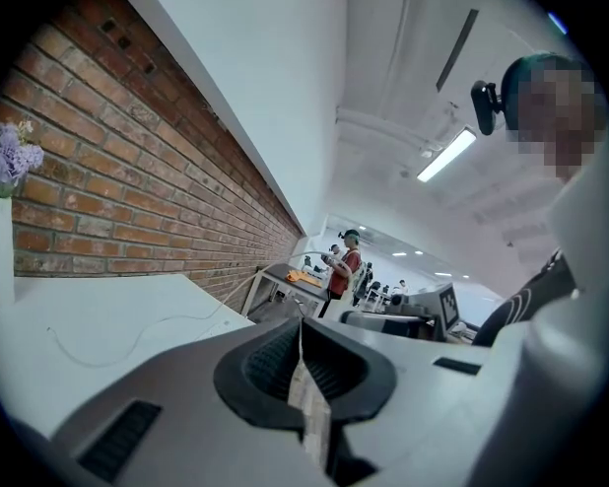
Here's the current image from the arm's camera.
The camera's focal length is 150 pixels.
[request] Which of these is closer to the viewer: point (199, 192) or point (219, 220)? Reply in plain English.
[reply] Looking at point (199, 192) and point (219, 220), the camera sits closer to point (199, 192).
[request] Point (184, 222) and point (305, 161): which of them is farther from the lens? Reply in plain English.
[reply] In terms of distance to the camera, between point (184, 222) and point (305, 161) the larger belongs to point (305, 161).
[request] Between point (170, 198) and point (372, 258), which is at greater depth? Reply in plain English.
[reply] Between point (170, 198) and point (372, 258), the object deeper in the scene is point (372, 258).
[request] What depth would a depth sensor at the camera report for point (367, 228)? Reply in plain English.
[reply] From the viewpoint of this photo, point (367, 228) is 328.2 cm away.
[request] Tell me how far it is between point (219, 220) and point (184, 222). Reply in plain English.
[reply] Point (219, 220) and point (184, 222) sit about 22.1 cm from each other.
